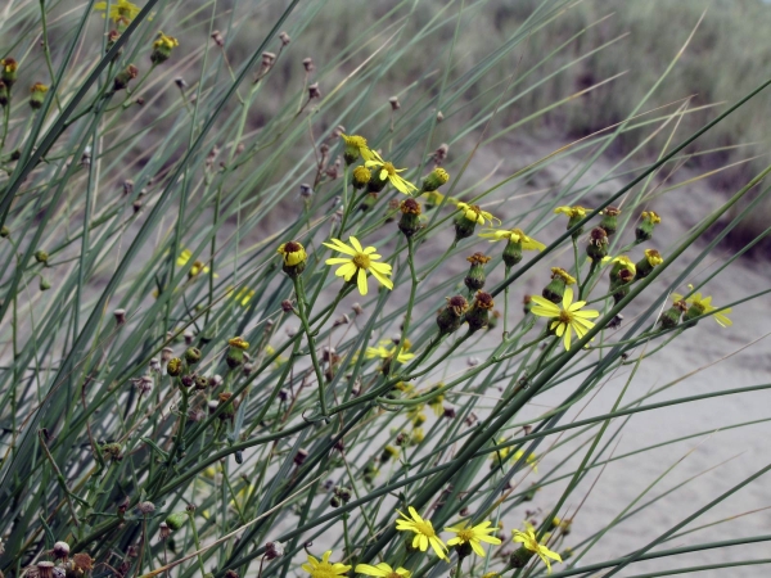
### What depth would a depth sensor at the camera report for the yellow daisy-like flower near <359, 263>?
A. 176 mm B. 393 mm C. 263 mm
B.

